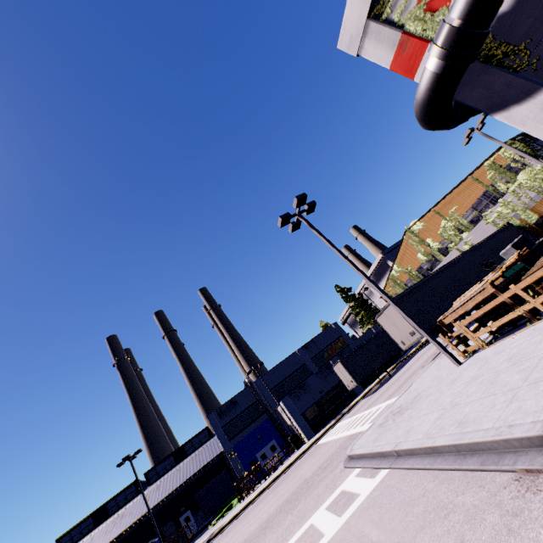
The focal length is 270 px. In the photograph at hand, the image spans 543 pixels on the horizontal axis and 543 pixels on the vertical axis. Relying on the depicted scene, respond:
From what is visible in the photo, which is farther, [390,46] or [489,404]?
[390,46]

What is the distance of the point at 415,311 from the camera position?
17.2m

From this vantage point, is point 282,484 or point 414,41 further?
point 282,484

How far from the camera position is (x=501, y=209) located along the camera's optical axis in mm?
23172

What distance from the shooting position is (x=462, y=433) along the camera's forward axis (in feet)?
18.5

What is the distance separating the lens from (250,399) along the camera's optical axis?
38.9m

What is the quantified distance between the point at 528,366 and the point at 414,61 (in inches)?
357

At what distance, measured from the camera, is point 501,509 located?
12.3 ft

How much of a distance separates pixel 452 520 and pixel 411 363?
2192 cm

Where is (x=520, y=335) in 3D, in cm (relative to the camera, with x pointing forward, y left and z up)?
(817, -750, -193)

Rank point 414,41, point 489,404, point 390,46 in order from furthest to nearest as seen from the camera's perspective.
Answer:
point 390,46 → point 414,41 → point 489,404

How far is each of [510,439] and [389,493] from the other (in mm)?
3535

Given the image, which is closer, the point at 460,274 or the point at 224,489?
the point at 460,274

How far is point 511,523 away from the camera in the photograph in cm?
344

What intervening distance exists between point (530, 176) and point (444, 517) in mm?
25924

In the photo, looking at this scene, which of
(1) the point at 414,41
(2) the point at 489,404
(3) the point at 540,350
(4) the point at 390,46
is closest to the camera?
(2) the point at 489,404

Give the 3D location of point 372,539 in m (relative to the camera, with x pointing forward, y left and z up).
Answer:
(5.41, -2.02, -5.33)

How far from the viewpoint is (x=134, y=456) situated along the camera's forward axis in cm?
2822

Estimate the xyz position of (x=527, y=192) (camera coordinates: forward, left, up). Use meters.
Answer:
(21.28, -20.05, 6.22)

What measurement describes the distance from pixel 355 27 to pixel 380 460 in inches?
570

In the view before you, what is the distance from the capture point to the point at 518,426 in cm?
443

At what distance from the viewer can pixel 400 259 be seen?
113 ft

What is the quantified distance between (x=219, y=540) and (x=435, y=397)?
20.0 m
